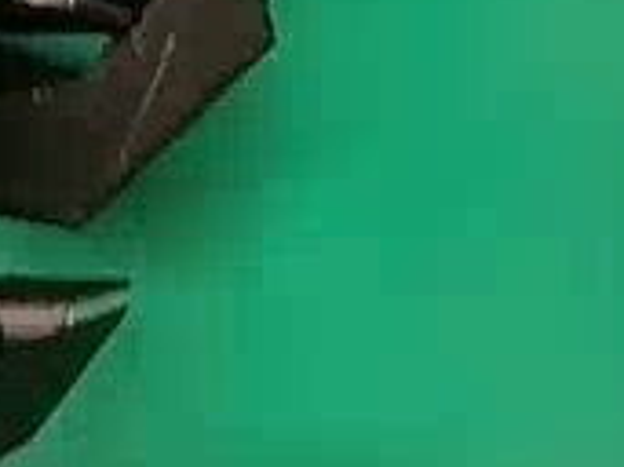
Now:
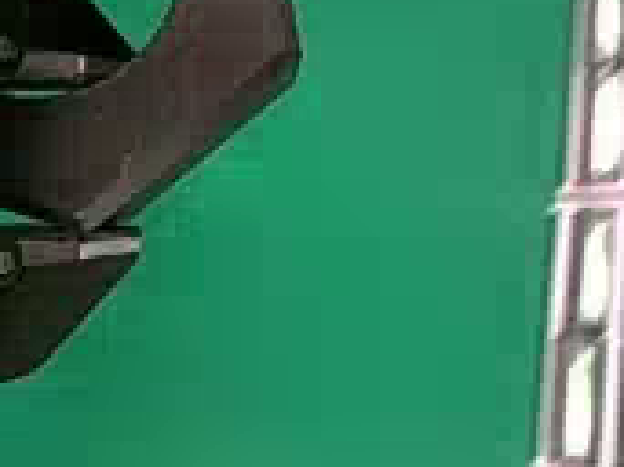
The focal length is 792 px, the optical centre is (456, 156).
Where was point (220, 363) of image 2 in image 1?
[547, 261]
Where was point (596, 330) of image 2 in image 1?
out of view
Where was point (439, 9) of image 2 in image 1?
out of view
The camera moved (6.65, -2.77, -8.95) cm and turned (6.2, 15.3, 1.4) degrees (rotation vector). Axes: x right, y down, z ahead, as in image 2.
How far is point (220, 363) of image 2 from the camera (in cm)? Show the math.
Same point in image 1: (547, 261)
Lens distortion: small
With the camera's turn undone = (547, 261) rotated by (-6.2, -15.3, -1.4) degrees = (337, 351)
Parallax in x = 337 - 220 = 117 px
Pixels from centre = 337 - 456 = -119 px
Depth = (focal length * move right - pixels from centre * move ahead) / parallax = (792 * 6.65 - (-119) * (-8.95)) / 117 = (5266.8 - 1065.05) / 117 = 4201.75 / 117 = 35.9 cm
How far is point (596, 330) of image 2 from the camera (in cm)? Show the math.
Same point in image 1: out of view, so can't triangulate
Depth: about 47.2 cm
